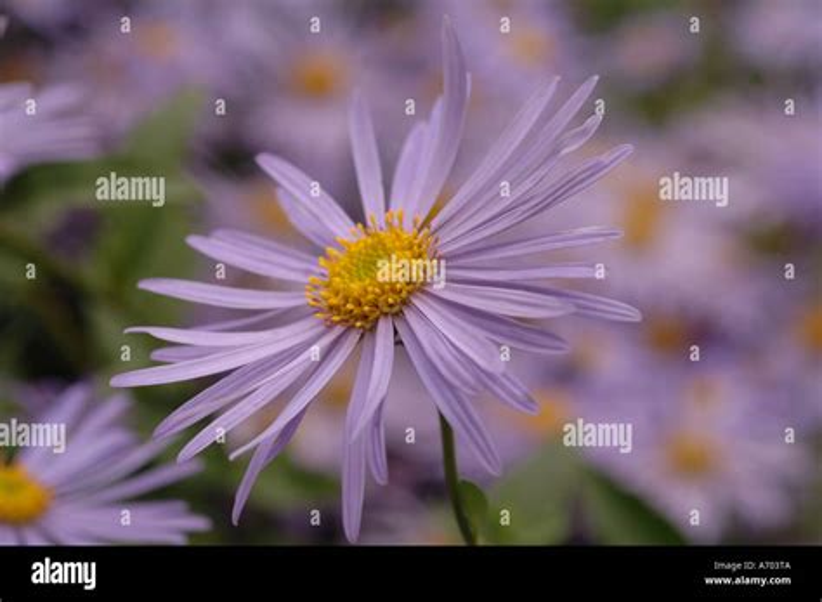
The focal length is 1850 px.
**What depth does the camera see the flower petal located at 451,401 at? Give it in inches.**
Measured from the camera, the flower petal located at 451,401 is 5.8in away.

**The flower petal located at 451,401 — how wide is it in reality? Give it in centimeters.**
For the flower petal located at 451,401, the width is 0.2cm.

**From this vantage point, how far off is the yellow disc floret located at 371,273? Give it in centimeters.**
The z-distance from the camera to the yellow disc floret located at 371,273 is 16.4cm.

